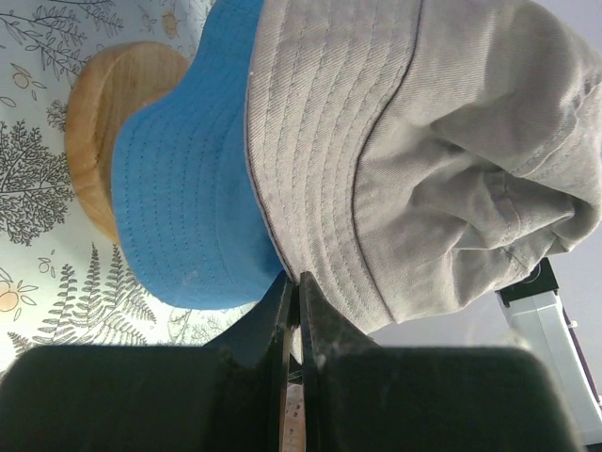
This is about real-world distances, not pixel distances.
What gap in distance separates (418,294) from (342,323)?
99 millimetres

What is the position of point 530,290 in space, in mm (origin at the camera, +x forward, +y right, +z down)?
(397, 249, 65)

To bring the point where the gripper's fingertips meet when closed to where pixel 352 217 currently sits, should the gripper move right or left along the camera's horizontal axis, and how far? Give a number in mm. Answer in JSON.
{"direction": "right", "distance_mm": 25}

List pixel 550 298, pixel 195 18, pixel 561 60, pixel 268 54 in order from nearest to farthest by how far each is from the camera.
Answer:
pixel 268 54, pixel 561 60, pixel 195 18, pixel 550 298

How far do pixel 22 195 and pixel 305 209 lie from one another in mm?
157

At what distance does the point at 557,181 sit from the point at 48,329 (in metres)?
0.28

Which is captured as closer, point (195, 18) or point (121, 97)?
point (121, 97)

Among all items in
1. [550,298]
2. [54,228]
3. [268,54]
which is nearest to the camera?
[268,54]

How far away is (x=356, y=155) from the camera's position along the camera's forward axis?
149 mm

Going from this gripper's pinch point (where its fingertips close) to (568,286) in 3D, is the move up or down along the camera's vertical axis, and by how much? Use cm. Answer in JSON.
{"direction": "down", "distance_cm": 8.3}

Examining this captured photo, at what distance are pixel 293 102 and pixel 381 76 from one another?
36mm

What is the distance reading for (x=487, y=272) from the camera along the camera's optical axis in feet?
0.61

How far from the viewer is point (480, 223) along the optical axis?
6.78 inches

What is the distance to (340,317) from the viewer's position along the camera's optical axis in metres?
0.10

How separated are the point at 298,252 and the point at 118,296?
0.18 m

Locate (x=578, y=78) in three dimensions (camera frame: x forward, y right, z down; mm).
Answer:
(141, 107, -60)

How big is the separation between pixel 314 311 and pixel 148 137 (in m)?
0.13

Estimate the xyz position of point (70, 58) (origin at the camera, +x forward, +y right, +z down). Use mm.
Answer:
(212, -137, -101)

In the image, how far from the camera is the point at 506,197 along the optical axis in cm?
17.6

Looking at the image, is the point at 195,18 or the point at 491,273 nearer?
the point at 491,273

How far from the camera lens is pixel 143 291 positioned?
28.7cm

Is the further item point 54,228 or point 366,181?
point 54,228

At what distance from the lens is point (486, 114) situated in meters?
0.16

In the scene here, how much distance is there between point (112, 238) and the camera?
0.816 ft

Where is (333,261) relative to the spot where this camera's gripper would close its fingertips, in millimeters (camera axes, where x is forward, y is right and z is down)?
(11, 17, -5)

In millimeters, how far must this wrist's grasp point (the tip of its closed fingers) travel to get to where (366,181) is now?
51

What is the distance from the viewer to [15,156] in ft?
0.61
